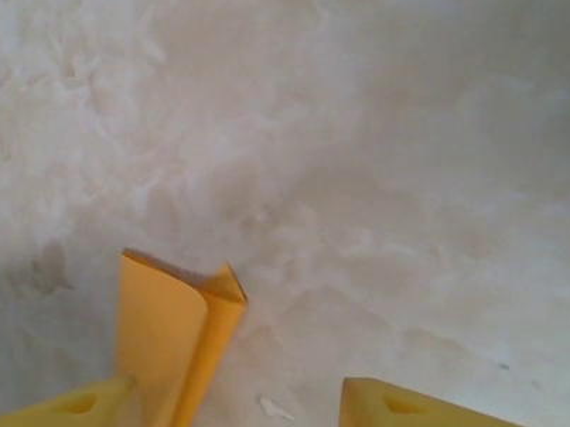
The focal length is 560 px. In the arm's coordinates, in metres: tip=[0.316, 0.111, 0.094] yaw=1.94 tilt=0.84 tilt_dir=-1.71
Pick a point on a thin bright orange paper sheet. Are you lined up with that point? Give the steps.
Thin bright orange paper sheet: at (176, 320)
Spot straight below the gripper: (453, 304)
Error right in the picture ≈ -0.114 m
Error up in the picture ≈ -0.027 m
Picture right, in the arm's axes = (cos(yaw), sin(yaw)) = (cos(1.94), sin(1.94)) = (-0.361, 0.933)
Picture up, in the arm's axes = (-sin(yaw), cos(yaw)) = (-0.933, -0.361)
Move = error right × picture right + error up × picture up = -0.114 × (-0.361, 0.933) + (-0.027) × (-0.933, -0.361) = (0.066, -0.097) m
Target = tip + move = (0.316, 0.111) + (0.066, -0.097) = (0.382, 0.014) m
Distance to move = √(0.066² + (-0.097)²) = 0.117 m
Lined up (within 0.02 m)? 0.117 ≥ 0.02, so no
